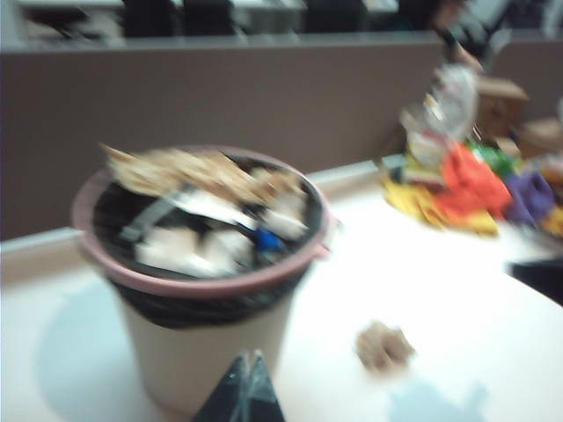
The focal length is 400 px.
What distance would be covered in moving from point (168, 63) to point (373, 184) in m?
0.578

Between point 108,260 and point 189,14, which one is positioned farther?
point 189,14

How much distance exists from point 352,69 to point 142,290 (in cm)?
68.8

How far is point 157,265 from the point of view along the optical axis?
0.382 metres

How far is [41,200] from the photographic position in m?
0.667

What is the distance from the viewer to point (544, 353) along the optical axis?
0.615m

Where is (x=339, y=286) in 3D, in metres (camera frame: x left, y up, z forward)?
(-0.089, -0.130, 0.699)

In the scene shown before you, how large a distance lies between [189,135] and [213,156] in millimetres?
285

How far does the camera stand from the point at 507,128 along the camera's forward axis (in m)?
1.030

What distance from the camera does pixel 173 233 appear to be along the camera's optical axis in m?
0.408

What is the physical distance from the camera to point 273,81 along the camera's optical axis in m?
0.766

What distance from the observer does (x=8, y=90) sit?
1.829 feet

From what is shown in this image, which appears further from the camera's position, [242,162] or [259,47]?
[259,47]

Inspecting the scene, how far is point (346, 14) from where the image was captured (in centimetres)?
302.0

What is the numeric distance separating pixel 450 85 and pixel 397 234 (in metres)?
0.410

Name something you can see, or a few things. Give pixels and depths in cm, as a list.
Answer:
- trash can (201, 264): 38.5 cm
- wad (384, 345): 57.4 cm

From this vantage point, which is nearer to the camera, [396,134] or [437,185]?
[437,185]

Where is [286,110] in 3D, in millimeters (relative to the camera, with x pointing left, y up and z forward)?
(5, 210, 821)
